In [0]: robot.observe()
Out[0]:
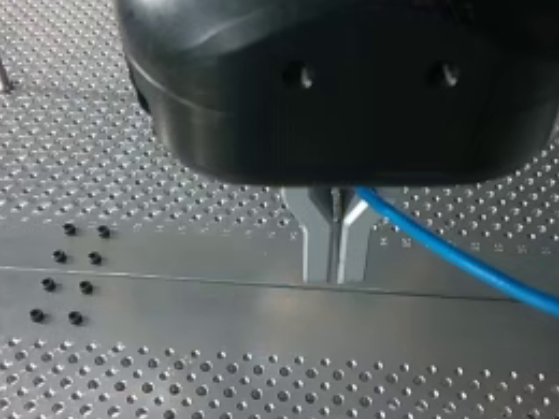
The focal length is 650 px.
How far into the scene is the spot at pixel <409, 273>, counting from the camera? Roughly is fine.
roughly 0.55m
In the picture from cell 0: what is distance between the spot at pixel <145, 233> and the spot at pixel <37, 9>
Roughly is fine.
roughly 0.40m
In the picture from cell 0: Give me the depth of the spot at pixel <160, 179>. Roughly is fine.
roughly 0.62m
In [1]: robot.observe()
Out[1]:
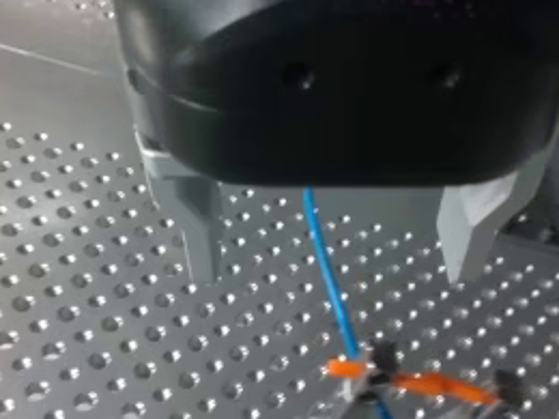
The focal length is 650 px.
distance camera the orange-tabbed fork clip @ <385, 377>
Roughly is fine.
roughly 0.12m
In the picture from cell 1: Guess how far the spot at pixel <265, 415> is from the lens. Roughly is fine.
roughly 0.29m
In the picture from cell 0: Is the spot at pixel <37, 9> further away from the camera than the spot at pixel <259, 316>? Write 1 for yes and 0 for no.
1
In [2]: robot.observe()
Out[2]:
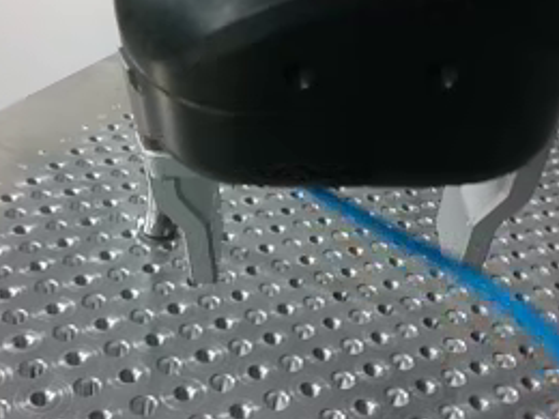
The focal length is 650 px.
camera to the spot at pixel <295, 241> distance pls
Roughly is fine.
roughly 0.32m
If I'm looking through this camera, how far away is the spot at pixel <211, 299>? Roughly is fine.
roughly 0.27m
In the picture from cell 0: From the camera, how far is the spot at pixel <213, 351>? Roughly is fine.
roughly 0.50m
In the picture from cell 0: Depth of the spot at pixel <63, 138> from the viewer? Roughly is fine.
roughly 0.66m
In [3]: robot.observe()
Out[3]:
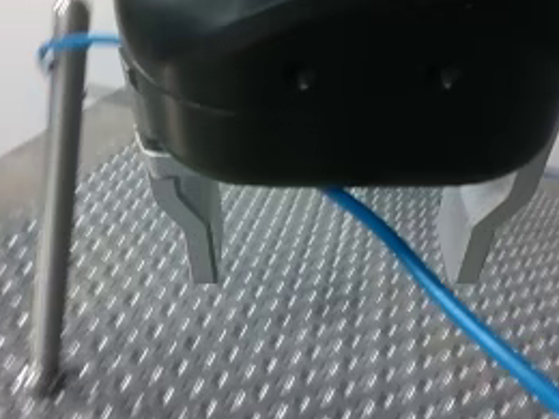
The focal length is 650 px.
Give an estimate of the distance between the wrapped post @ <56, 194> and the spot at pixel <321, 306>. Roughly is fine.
roughly 0.18m
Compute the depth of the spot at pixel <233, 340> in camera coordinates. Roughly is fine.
roughly 0.33m
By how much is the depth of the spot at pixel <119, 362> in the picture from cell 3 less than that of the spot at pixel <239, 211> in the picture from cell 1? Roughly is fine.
0.07m
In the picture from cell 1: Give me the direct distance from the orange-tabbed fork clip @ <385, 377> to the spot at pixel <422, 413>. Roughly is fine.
roughly 0.21m
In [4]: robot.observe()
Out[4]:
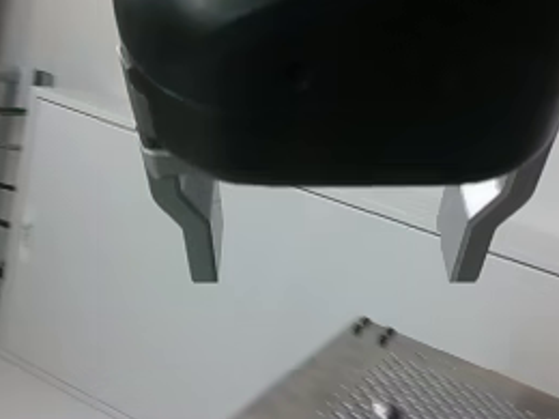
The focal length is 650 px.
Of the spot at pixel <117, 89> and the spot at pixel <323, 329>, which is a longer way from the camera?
the spot at pixel <117, 89>
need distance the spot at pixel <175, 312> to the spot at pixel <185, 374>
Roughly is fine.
roughly 0.14m
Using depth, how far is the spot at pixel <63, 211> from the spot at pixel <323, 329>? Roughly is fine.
roughly 0.69m
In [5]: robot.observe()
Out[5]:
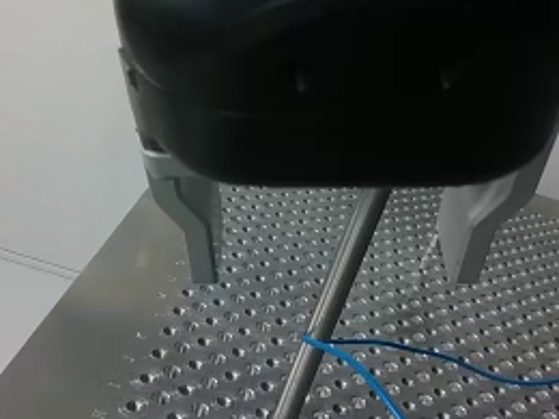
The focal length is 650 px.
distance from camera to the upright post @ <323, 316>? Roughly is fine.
roughly 0.28m
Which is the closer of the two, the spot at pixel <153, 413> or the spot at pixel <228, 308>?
the spot at pixel <153, 413>
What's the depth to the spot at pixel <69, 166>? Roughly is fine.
roughly 1.33m
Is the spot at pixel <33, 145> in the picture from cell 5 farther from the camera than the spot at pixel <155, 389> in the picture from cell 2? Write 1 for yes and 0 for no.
1
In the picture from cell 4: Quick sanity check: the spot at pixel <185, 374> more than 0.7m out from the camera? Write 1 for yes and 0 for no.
1
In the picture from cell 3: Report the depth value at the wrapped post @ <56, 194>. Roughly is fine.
roughly 0.24m
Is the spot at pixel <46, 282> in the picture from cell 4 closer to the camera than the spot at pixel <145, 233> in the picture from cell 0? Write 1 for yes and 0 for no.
0
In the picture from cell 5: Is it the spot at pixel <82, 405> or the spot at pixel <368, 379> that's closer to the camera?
the spot at pixel <82, 405>
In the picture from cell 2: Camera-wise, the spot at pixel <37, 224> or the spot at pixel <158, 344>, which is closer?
the spot at pixel <158, 344>
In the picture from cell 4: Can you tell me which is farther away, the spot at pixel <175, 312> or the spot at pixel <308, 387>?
the spot at pixel <175, 312>
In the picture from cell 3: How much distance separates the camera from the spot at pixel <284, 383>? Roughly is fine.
roughly 0.31m
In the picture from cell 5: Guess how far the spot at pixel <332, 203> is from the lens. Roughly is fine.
roughly 0.57m
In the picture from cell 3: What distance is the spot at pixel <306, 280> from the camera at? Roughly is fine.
roughly 0.40m
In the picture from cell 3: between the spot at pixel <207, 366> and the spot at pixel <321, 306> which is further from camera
the spot at pixel <321, 306>
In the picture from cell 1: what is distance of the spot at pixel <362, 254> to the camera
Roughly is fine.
roughly 0.37m
